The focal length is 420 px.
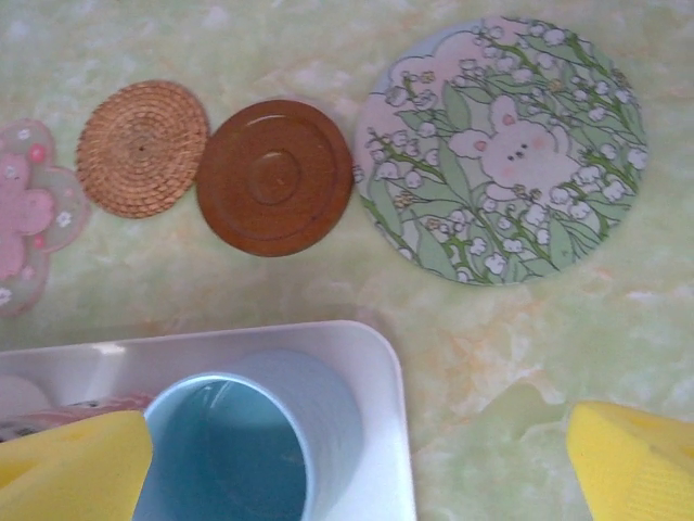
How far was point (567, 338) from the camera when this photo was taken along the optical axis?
24.6 centimetres

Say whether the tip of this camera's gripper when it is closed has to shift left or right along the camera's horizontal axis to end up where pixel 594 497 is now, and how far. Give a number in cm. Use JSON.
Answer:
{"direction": "right", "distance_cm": 4.8}

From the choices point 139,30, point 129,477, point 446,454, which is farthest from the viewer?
point 139,30

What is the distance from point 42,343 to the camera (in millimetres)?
305

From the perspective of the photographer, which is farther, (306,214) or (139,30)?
(139,30)

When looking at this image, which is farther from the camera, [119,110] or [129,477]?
[119,110]

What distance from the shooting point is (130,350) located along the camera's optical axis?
0.939 feet

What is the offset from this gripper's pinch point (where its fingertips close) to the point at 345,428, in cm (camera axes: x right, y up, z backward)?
(-0.4, -5.2, -13.1)

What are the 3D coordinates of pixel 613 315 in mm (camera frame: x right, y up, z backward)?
(153, -31, -243)

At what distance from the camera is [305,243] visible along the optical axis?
274 millimetres

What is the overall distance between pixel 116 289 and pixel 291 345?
0.140m

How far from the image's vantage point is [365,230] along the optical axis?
0.277m

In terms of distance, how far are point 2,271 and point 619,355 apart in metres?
0.430

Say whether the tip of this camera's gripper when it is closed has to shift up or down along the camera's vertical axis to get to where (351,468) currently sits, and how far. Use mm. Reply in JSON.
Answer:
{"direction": "down", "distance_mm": 80}

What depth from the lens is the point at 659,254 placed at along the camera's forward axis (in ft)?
0.801

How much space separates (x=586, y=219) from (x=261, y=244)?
0.202 m

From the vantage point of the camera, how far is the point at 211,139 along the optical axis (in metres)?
0.296

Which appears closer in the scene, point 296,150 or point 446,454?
point 446,454

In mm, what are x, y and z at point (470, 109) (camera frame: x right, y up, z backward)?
(79, 100, -276)

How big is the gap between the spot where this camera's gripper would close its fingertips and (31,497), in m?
0.058

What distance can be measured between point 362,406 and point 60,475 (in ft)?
0.664

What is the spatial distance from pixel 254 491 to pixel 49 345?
0.186 metres

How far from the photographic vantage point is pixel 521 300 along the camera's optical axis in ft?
0.833

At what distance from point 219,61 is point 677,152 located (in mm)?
315

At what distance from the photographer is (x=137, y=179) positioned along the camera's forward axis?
1.010ft

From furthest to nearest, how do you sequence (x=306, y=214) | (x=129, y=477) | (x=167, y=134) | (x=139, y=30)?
1. (x=139, y=30)
2. (x=167, y=134)
3. (x=306, y=214)
4. (x=129, y=477)

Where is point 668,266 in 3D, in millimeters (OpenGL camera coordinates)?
(185, -3, -242)
